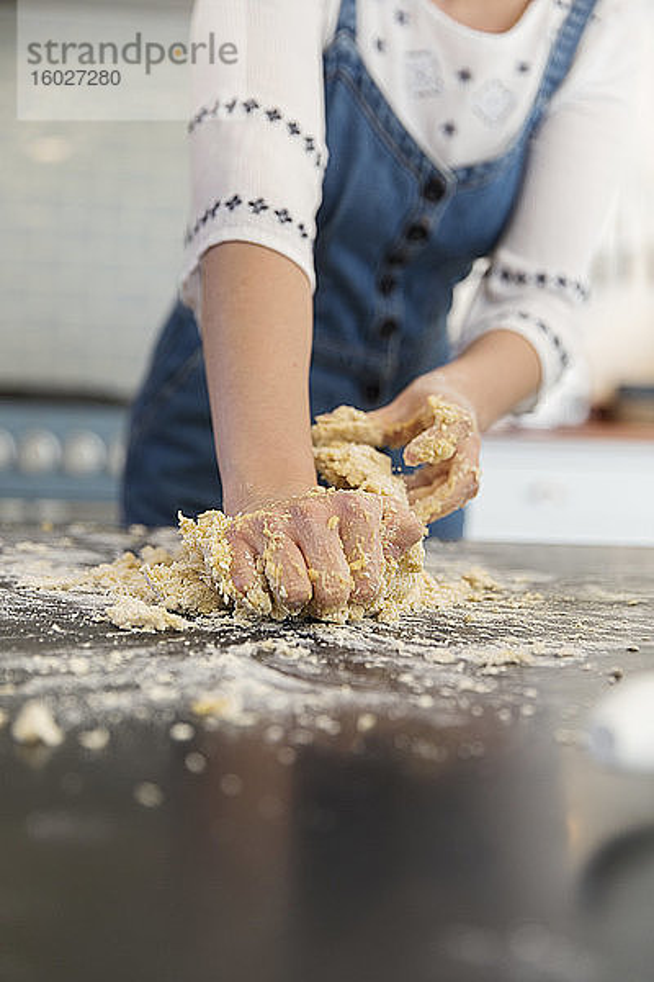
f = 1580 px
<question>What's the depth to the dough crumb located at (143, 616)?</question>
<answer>70.1 centimeters.</answer>
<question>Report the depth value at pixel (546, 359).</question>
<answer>104.5 centimeters.</answer>
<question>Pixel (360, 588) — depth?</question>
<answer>71.5 centimeters.</answer>
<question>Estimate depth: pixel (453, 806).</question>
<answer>52.0 centimeters.</answer>
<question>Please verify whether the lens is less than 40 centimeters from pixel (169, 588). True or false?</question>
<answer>False.</answer>
